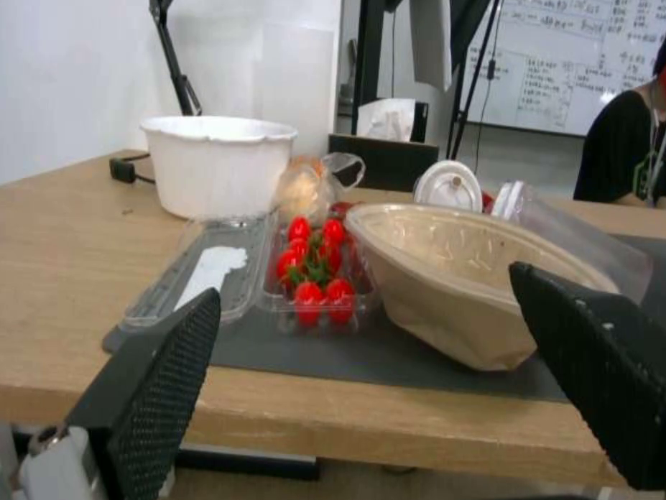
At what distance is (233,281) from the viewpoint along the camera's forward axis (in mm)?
332

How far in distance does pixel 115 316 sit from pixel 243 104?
0.604 meters

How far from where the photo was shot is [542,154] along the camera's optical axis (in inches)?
113.10

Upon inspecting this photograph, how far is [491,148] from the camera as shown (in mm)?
2869

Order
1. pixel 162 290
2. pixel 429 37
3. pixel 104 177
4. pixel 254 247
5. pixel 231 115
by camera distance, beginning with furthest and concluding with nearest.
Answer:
pixel 429 37, pixel 231 115, pixel 104 177, pixel 254 247, pixel 162 290

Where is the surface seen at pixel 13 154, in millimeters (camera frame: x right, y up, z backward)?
(-778, 174, -848)

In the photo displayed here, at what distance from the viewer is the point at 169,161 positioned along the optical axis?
1.499 ft

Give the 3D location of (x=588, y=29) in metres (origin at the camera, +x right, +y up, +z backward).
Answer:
(1.759, 1.139, -2.393)

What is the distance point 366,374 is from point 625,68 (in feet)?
10.445

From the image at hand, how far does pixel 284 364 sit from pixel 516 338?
159 millimetres

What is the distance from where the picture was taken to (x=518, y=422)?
22.8 centimetres

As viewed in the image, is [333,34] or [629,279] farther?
[333,34]

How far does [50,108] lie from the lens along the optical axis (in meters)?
0.820

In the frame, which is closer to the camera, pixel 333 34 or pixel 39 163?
pixel 333 34

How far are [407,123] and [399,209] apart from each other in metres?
0.444

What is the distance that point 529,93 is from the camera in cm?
248.8

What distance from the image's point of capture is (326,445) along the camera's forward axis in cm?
21.8

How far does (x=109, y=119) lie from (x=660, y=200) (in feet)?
7.632

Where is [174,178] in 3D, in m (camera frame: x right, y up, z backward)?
(-0.208, 0.070, -0.463)

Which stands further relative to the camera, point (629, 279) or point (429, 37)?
point (429, 37)

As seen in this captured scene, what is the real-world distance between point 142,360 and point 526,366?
0.283m

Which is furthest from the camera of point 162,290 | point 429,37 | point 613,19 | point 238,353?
point 613,19

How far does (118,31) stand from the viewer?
77.7 centimetres
